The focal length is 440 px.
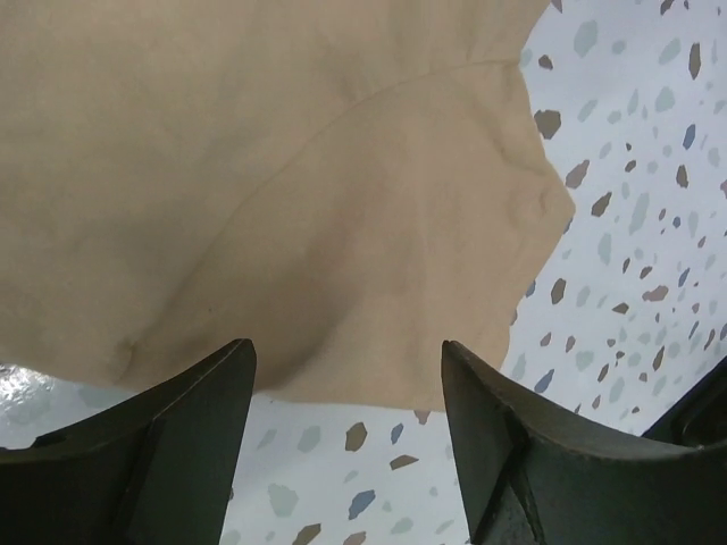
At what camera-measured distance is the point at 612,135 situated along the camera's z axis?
9.90 inches

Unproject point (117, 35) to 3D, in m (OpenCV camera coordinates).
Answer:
(-0.078, -0.074, 0.135)

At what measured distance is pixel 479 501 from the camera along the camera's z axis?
0.099 meters

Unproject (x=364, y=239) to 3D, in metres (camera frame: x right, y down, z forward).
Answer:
(-0.003, -0.016, 0.193)

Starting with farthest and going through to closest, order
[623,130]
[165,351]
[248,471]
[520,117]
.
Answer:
[623,130] → [520,117] → [248,471] → [165,351]

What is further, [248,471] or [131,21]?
[248,471]

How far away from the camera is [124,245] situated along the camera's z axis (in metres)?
0.150

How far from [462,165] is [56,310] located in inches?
6.77

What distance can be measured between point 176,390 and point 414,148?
140 mm

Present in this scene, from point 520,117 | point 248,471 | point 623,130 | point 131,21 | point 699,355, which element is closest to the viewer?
point 131,21

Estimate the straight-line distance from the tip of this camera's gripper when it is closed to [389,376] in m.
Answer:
0.077

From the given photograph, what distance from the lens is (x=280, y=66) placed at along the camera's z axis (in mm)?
159

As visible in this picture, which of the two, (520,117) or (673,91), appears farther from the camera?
(673,91)

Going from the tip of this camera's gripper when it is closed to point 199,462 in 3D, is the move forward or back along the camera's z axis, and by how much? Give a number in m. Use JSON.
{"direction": "back", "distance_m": 0.050}

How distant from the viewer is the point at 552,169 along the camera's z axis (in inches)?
9.28

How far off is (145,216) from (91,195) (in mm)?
17

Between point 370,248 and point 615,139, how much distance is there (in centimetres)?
16.6

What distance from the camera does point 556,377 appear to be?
0.284 m

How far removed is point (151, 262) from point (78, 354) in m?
0.040

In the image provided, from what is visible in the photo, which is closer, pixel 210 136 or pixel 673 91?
pixel 210 136

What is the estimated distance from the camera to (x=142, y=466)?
2.88 inches

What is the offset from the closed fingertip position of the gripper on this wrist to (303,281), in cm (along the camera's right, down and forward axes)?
(-2.0, -2.2, 3.6)

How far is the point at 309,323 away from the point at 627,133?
0.216 meters

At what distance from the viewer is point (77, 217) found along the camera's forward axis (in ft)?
0.464

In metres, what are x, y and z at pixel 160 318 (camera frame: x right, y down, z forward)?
(-0.077, 0.015, 0.161)

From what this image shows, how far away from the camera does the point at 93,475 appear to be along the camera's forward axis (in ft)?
0.197

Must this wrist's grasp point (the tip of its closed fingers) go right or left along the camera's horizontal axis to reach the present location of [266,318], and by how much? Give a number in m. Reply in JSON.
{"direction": "left", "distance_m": 0.034}
